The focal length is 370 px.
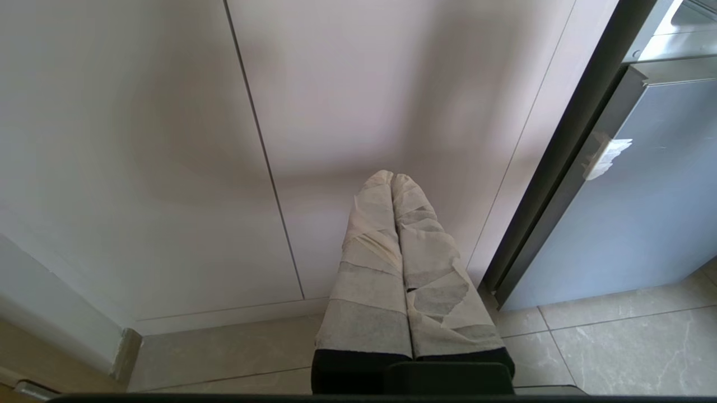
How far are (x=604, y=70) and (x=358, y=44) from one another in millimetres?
418

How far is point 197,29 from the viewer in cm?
45.1

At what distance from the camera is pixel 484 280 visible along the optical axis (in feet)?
3.81

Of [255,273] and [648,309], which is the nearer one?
[255,273]

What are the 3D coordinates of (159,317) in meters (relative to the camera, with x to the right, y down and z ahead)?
(-0.531, 0.308, 0.989)

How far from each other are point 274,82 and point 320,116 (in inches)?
3.57

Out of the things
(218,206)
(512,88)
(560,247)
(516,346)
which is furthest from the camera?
(516,346)

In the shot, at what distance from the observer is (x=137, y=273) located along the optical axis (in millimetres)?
811

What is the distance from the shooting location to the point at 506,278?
1033 mm

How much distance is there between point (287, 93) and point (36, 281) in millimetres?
637

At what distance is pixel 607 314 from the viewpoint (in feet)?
3.71

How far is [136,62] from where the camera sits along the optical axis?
467mm

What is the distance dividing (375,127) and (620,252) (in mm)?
754

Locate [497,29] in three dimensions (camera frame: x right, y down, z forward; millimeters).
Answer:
(200, -245, 514)

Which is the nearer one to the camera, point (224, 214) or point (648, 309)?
point (224, 214)

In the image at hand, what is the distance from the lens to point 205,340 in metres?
1.12

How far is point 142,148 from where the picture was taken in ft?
1.86

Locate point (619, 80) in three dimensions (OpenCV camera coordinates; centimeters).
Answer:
(42.9, -20.1, 58.9)

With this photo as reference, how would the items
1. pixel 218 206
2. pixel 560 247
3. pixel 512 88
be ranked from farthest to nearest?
pixel 560 247
pixel 218 206
pixel 512 88

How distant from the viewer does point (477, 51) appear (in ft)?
1.76

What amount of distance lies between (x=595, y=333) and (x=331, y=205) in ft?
3.05

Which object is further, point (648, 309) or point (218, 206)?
point (648, 309)

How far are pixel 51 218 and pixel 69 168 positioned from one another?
0.455 ft
